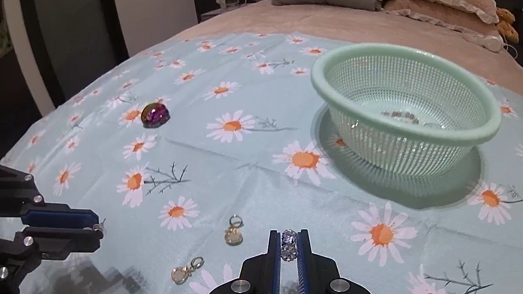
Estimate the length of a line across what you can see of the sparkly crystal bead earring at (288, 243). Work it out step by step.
True span ≈ 1.7 cm
Edge pixels: (288, 229), (289, 261)
Span in pixels = √((289 - 288)² + (261 - 229)²) = 32 px
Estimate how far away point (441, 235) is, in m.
0.173
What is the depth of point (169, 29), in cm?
169.3
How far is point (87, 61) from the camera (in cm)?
114.5
